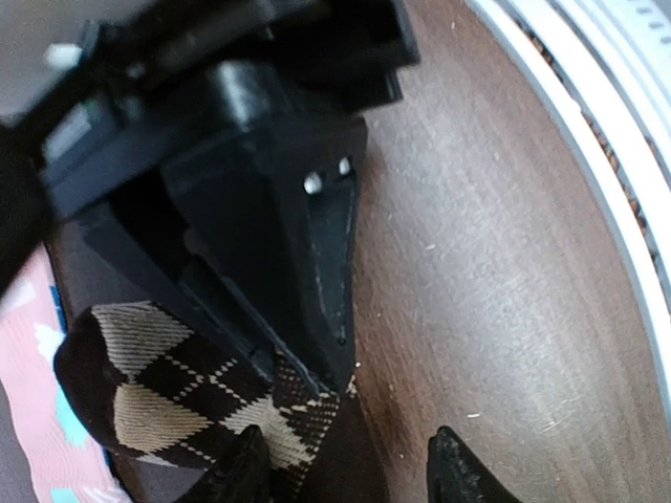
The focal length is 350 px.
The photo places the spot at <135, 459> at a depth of 13.0 centimetres.
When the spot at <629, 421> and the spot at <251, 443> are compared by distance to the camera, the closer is the spot at <251, 443>.
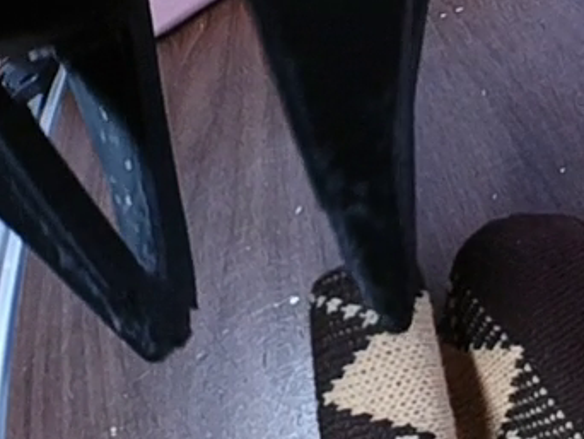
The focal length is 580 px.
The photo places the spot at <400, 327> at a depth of 9.0 centimetres.
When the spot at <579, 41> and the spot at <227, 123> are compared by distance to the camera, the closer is the spot at <579, 41>.
